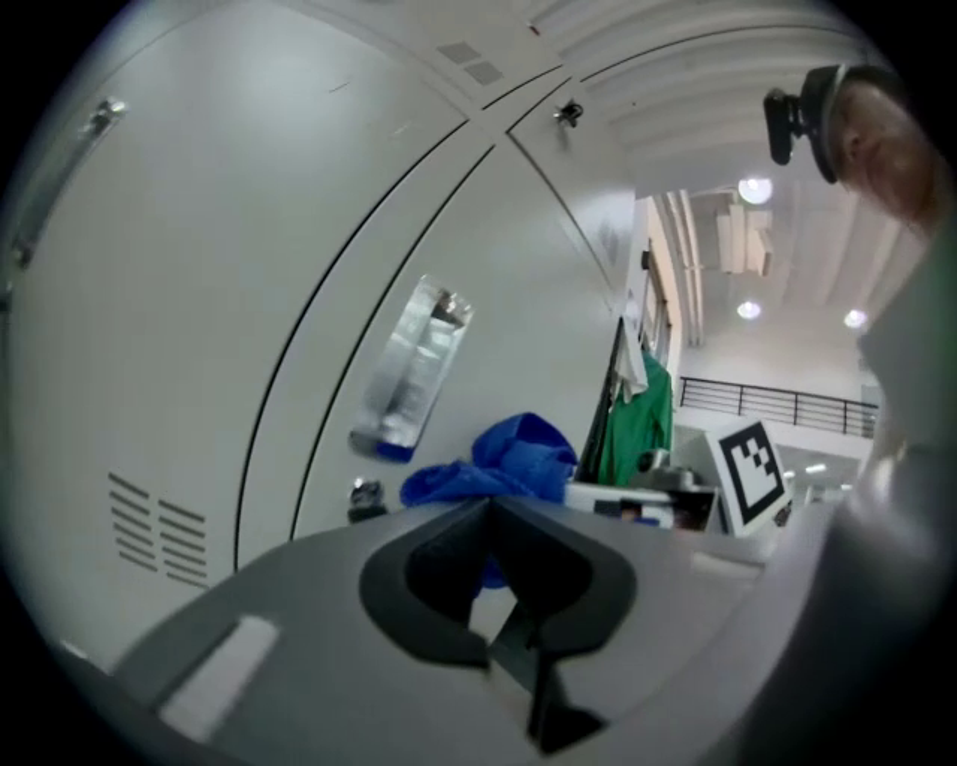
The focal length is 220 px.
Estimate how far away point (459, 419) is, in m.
0.157
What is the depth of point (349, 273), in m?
0.101
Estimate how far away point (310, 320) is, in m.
0.093
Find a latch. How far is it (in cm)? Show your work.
Position in the image: (413, 368)
Endpoints: (379, 359), (441, 385)
Apparent size = √((441 - 379)² + (385 - 359)²) = 67 px
Actual size ≈ 4.1 cm
Depth = focal length · actual size / apparent size = 220 · 4.1 / 67 = 13.5 cm
